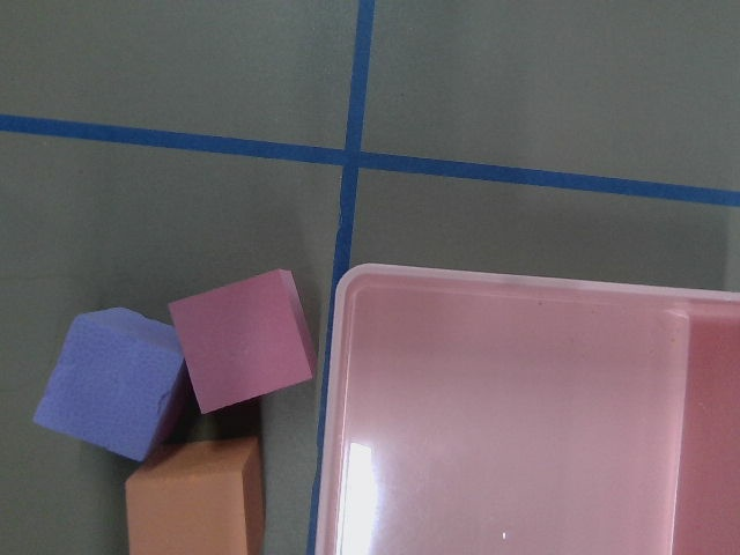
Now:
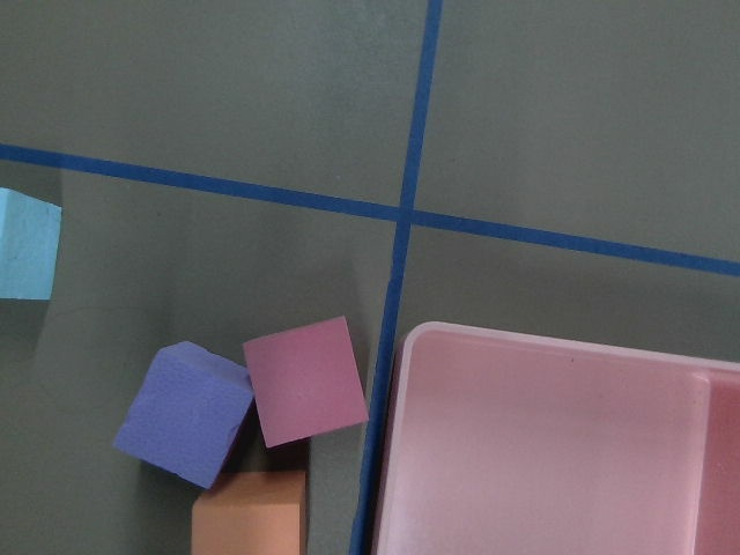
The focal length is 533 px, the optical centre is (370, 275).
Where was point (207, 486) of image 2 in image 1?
[140, 458]
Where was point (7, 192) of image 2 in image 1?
out of view
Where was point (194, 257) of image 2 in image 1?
[122, 216]
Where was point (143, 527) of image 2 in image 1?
[90, 507]
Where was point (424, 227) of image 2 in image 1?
[374, 169]
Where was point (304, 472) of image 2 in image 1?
[256, 437]
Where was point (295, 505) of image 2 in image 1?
[238, 474]
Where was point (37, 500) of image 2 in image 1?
out of view
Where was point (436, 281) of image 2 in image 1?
[388, 228]
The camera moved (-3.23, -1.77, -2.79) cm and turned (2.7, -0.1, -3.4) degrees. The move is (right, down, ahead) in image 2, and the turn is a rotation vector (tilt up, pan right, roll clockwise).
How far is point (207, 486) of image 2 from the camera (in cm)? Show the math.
Same point in image 1: (140, 458)
Lens distortion: small
Without the rotation = (140, 458) rotated by (-2.7, 0.1, 3.4) degrees = (126, 472)
Disparity in x = 126 − 207 = -81 px
Pixels from centre = 126 − 370 = -244 px
Depth = (focal length × move right − pixels from centre × move ahead) / disparity = (533 × (-3.23) − (-244) × (-2.79)) / (-81) = (-1721.59 − 680.76) / (-81) = -2402.35 / (-81) = 29.7 cm
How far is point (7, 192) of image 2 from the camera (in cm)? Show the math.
Same point in image 1: out of view, so can't triangulate
Estimated depth ≈ 29.7 cm
